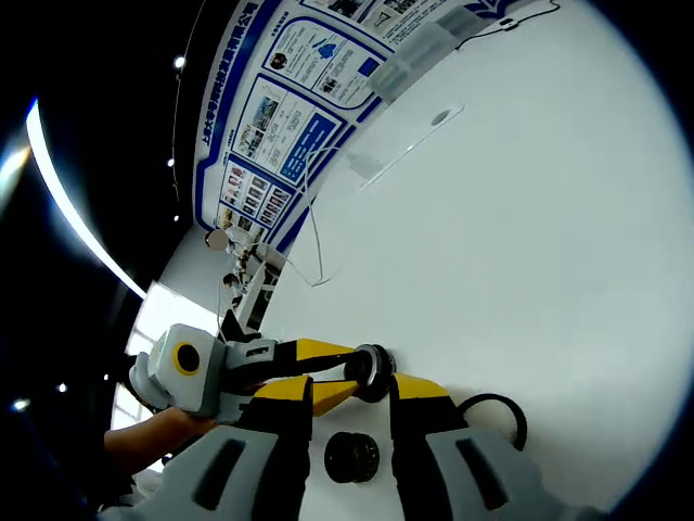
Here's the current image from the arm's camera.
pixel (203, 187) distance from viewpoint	295.5 cm
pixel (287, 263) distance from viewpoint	76.9 cm
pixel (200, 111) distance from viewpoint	180.7 cm
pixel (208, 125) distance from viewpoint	199.1 cm
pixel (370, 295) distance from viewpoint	23.5 cm
